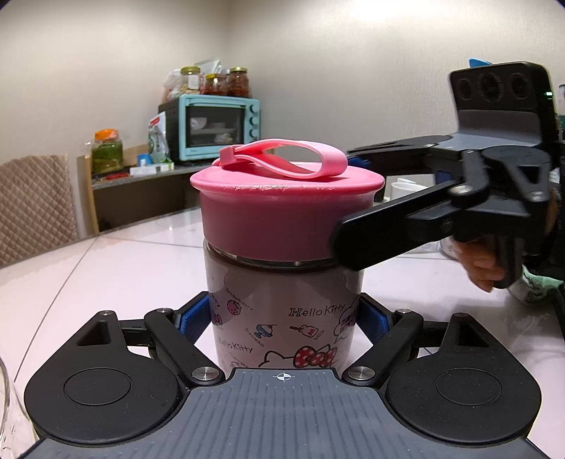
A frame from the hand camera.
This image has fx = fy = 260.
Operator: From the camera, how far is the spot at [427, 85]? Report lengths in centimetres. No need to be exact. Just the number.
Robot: 73
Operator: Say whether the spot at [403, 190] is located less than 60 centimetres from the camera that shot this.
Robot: yes
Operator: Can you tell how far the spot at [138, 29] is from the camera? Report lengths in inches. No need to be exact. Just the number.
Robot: 34
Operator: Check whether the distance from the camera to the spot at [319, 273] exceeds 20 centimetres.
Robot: no
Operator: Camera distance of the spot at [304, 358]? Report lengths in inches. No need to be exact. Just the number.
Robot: 4
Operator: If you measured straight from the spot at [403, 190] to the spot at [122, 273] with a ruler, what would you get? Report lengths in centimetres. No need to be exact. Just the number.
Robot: 46
